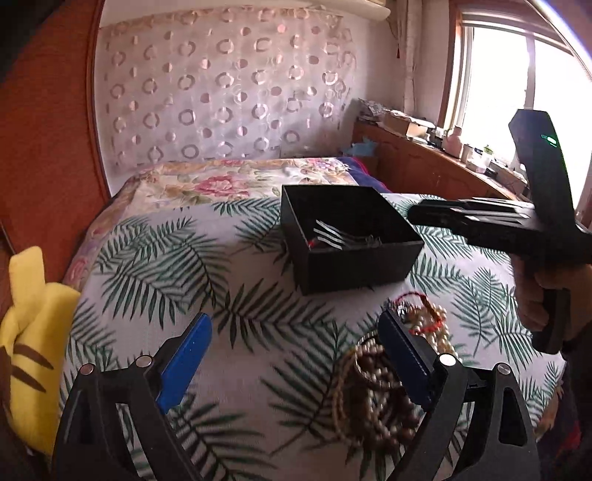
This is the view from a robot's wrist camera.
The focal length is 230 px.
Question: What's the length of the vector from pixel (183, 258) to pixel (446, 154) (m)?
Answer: About 1.746 m

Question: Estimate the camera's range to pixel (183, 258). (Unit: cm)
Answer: About 24.3 cm

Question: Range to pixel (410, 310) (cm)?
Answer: About 20.1 cm

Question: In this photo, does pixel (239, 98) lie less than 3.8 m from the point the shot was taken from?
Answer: Yes

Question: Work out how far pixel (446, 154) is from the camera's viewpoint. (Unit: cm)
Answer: About 127.1 cm

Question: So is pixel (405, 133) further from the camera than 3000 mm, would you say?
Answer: No

